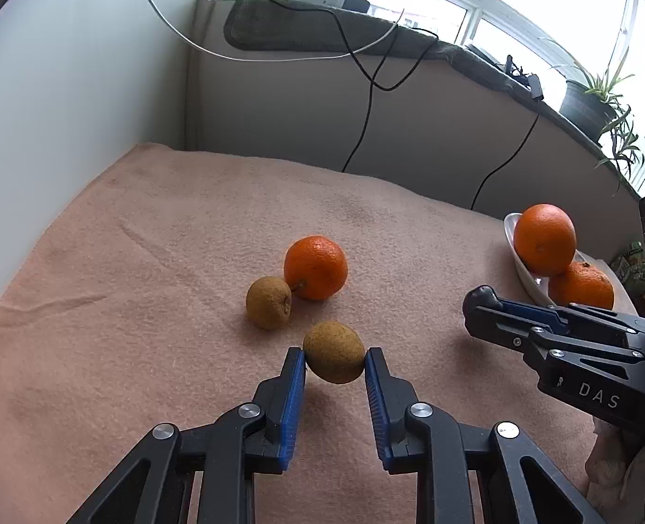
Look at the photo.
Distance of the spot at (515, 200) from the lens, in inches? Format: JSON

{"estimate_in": 18.2}

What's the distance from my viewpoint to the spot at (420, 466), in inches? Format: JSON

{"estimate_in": 2.4}

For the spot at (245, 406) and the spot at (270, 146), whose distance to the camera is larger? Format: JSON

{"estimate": "spot at (270, 146)"}

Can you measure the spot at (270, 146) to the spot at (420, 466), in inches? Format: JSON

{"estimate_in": 17.2}

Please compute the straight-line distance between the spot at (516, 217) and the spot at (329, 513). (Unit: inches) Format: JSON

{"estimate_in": 13.0}

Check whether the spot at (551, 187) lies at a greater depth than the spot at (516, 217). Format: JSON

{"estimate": true}

